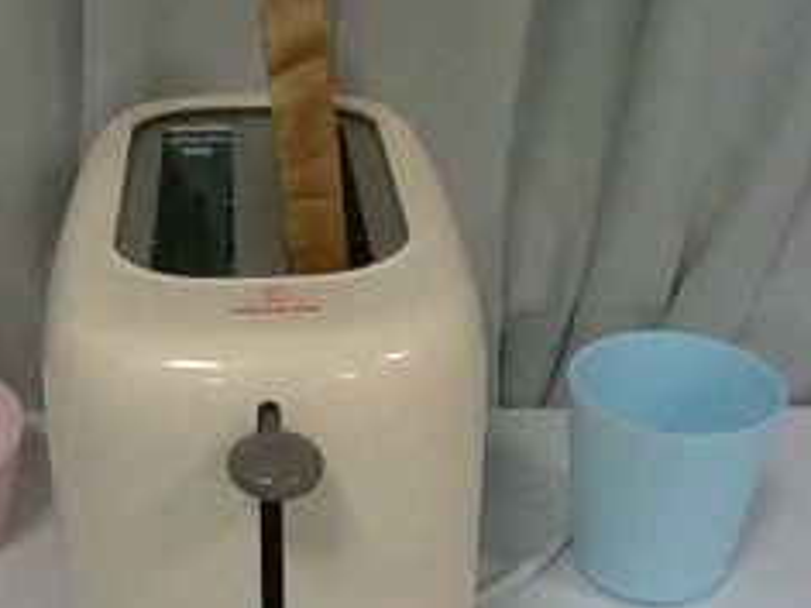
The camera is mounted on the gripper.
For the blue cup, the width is 64 millimetres.
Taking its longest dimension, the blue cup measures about 101 millimetres.
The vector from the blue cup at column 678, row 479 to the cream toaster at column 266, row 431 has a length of 192 millimetres.
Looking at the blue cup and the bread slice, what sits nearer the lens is the bread slice.
